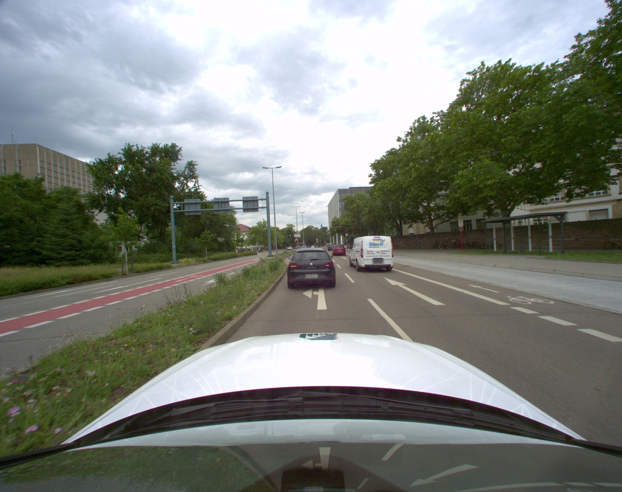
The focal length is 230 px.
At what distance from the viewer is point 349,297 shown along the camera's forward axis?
6815 millimetres

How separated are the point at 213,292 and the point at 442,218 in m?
36.6

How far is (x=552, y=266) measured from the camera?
1012cm

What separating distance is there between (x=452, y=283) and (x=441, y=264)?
7.53 meters

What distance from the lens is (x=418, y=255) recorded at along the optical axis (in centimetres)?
2251

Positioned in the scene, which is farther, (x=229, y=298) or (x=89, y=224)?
(x=89, y=224)

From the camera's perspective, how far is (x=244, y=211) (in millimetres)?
26654

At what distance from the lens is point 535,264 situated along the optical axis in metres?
10.9

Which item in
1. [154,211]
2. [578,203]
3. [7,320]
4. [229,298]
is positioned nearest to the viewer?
[229,298]

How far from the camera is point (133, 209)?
34.4 metres

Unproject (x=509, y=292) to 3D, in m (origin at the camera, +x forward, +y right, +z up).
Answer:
(6.79, 5.66, -1.38)

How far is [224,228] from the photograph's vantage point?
58637mm

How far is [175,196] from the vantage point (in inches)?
1361

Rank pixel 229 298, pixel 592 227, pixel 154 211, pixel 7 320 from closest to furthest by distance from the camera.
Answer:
pixel 229 298, pixel 7 320, pixel 592 227, pixel 154 211

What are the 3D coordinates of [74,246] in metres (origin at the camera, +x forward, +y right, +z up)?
(25.15, -26.04, -0.19)

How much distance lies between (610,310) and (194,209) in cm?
2974

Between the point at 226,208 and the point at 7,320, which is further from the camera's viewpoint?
the point at 226,208

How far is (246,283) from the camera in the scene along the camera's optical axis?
9127 mm

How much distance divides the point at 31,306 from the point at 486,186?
2873 cm

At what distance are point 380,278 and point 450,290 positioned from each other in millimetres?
3297

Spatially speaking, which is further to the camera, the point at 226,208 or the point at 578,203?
the point at 578,203

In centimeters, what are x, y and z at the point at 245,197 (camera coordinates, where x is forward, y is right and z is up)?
(2670, -807, 537)

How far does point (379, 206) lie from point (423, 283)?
92.5 ft
